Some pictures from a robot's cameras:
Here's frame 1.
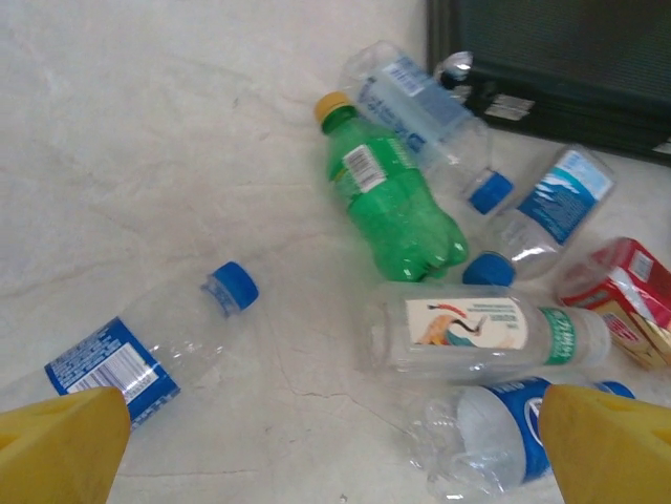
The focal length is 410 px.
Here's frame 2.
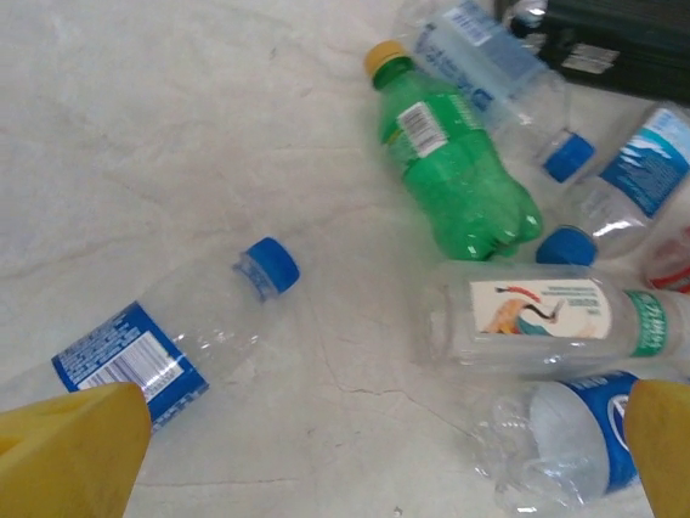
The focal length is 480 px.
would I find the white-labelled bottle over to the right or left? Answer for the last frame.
Right.

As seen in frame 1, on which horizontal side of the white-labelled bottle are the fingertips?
Left.

